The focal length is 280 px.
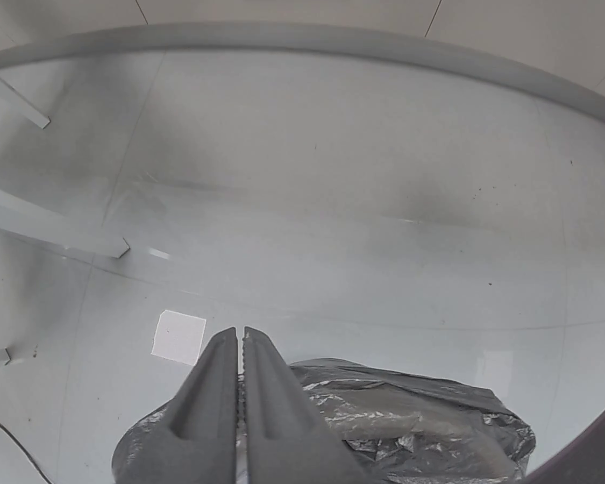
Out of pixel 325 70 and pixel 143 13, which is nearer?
pixel 143 13

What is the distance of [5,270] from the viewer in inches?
13.52

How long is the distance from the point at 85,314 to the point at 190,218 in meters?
0.233

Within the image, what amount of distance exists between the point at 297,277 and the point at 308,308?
0.045 metres

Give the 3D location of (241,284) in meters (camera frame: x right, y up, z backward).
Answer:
(-0.082, -0.061, -0.386)

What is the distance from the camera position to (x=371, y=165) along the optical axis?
429mm

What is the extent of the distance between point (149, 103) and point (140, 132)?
66 millimetres

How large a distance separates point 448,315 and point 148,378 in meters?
0.434

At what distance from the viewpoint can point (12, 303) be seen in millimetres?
337

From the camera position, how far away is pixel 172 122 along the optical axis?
1.377 ft

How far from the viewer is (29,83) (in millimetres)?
413

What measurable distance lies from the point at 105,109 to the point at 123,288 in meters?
0.357

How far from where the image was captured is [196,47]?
0.453m

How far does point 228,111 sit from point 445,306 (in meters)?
0.458

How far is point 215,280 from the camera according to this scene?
383 mm

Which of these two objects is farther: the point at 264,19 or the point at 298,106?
the point at 298,106

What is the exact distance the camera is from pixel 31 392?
318 millimetres

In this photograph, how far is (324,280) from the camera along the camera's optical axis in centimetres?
39.5

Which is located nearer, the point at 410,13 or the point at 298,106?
the point at 410,13

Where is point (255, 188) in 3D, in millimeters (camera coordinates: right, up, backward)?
(-69, 79, -410)

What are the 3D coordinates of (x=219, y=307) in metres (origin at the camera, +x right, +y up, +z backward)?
(-0.111, -0.094, -0.378)
